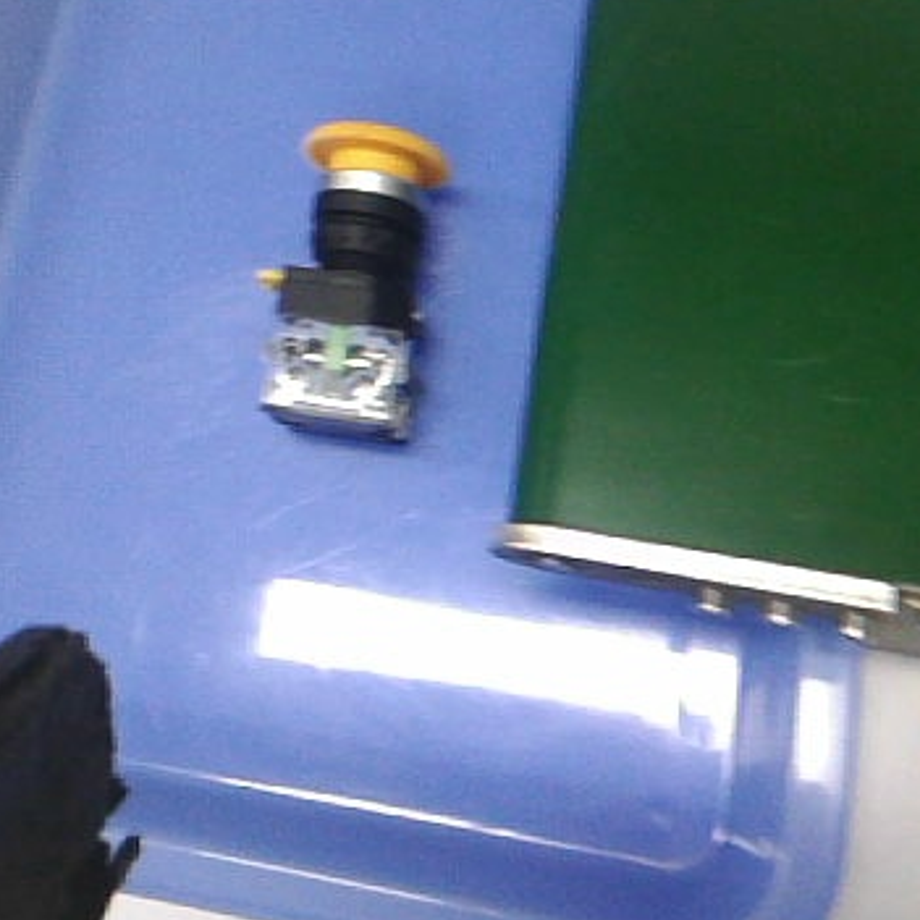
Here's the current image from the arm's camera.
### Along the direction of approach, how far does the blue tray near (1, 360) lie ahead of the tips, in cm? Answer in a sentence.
The approach depth from the fingertips to the blue tray near (1, 360) is about 23.5 cm.

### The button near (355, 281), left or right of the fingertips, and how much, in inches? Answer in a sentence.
The side-to-side move that centers the gripper on the button near (355, 281) is 1.5 in to the left.

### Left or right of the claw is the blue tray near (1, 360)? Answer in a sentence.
To line up with the blue tray near (1, 360), the gripper must shift left.

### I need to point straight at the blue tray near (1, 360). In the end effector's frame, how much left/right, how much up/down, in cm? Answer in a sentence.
The in-plane displacement from the gripper axis to the blue tray near (1, 360) amounts to 13.7 cm to the left and 3.7 cm down.

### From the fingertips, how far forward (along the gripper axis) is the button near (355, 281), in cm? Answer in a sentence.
Along where the gripper points, the separation between its tips and the button near (355, 281) is 21.1 cm.

